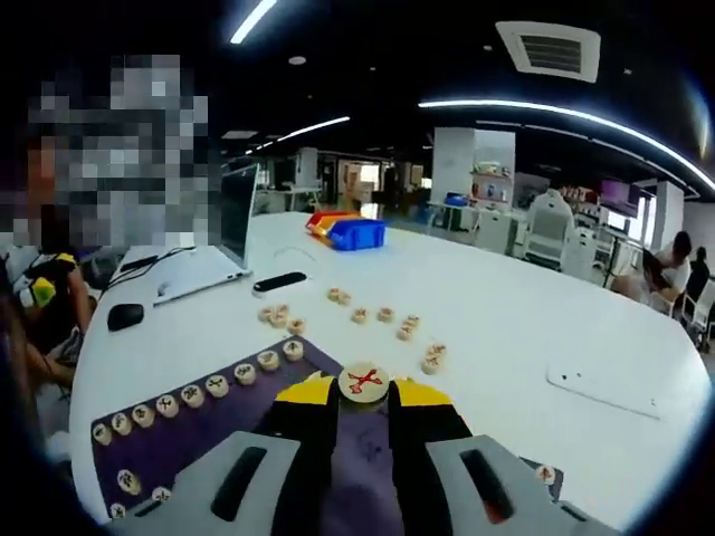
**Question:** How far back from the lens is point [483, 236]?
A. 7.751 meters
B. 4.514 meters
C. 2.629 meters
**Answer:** C. 2.629 meters

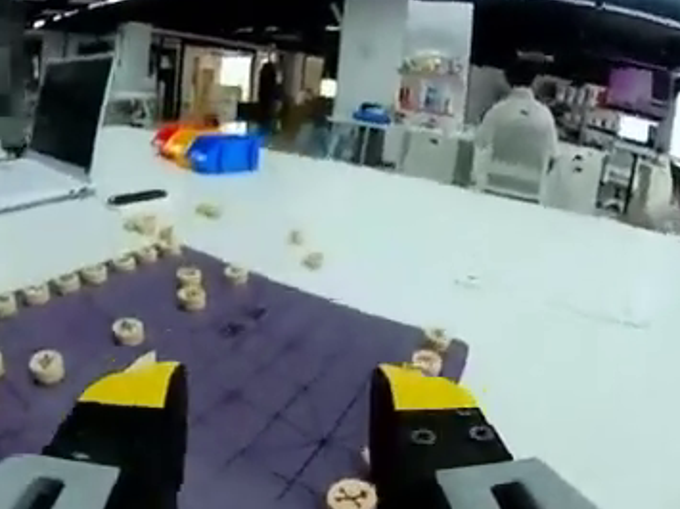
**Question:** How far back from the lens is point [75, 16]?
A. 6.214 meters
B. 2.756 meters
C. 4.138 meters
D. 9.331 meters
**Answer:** C. 4.138 meters

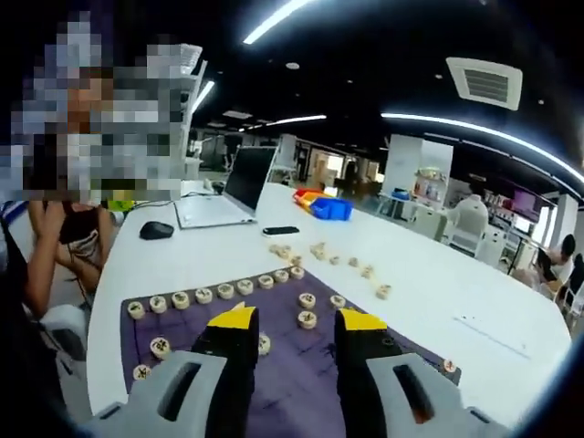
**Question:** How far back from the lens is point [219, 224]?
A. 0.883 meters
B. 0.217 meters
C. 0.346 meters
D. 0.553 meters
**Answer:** D. 0.553 meters

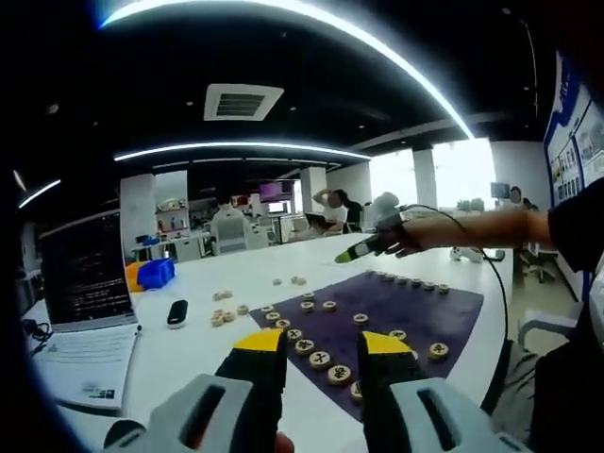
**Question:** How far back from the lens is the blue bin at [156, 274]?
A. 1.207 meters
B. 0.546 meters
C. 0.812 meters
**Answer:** B. 0.546 meters

